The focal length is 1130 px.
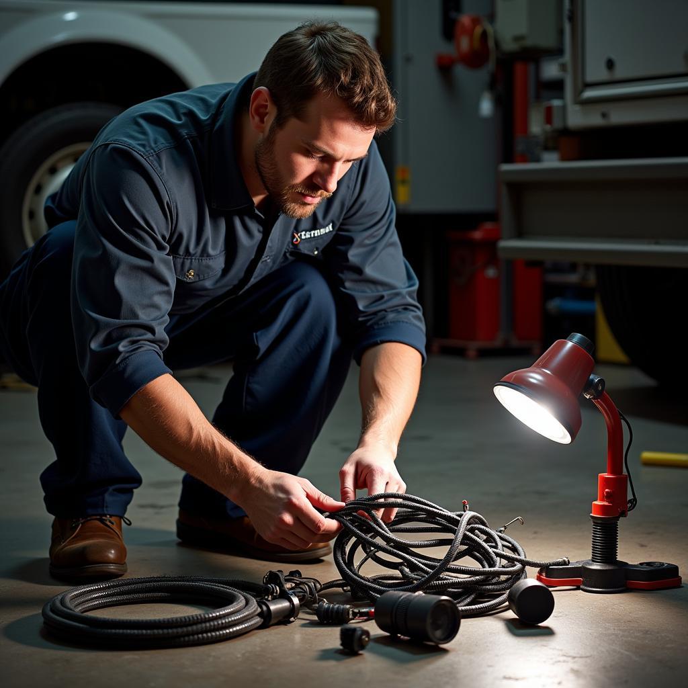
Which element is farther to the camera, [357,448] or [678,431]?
[678,431]

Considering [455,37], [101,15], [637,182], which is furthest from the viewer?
[455,37]

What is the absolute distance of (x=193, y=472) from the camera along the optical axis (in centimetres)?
168

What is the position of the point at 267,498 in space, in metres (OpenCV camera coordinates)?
(-0.11, 0.22, 1.60)

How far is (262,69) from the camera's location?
5.97 ft

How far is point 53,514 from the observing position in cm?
202

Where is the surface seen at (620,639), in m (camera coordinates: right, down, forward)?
(0.38, 0.41, 1.57)

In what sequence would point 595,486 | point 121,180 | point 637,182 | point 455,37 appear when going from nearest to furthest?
point 121,180, point 595,486, point 637,182, point 455,37

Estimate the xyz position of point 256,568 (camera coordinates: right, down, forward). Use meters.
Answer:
(-0.15, 0.39, 1.98)

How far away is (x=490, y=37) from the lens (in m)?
4.89

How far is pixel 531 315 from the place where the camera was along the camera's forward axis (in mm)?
5371

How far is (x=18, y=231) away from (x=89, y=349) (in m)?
2.62

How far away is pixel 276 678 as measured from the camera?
1433 mm

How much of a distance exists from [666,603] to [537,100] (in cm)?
390

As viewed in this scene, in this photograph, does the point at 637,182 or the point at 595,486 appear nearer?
the point at 595,486

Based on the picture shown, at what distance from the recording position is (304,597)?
171 cm

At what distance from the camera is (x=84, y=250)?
1706mm

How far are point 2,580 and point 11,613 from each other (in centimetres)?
19

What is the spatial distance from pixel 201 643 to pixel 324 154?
2.45ft

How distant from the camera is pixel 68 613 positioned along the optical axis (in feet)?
5.18

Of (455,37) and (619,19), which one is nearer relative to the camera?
(619,19)

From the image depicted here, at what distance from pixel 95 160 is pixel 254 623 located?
747 millimetres

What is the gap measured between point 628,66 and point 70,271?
1.93m
